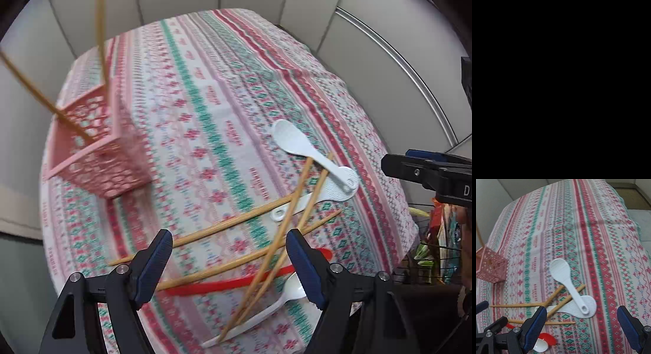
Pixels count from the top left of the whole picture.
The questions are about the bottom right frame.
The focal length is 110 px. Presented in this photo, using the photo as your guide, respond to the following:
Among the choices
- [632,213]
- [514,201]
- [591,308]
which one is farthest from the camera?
[632,213]

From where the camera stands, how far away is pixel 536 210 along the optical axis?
38.3 cm

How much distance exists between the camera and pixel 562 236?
277 mm

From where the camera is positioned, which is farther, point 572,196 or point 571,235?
point 572,196

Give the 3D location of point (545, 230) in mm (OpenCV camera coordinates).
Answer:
(-55, -103, 300)

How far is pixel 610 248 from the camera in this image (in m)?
0.22

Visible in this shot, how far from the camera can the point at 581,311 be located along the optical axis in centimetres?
19.5

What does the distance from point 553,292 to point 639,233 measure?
0.26 m

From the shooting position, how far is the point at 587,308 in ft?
0.63

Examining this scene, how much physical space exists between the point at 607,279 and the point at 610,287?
0.052 feet

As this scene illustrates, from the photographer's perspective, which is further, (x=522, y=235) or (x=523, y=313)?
(x=522, y=235)

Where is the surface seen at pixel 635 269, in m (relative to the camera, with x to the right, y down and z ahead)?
(0.148, 0.004, 0.189)

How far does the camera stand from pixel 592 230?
25.6 cm

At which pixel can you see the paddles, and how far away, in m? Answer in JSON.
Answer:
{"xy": [568, 280], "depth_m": 0.224}

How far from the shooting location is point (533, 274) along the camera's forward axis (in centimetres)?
26.3

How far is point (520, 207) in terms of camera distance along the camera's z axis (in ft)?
1.46

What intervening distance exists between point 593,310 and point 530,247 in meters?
0.23

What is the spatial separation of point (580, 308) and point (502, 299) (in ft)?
0.75
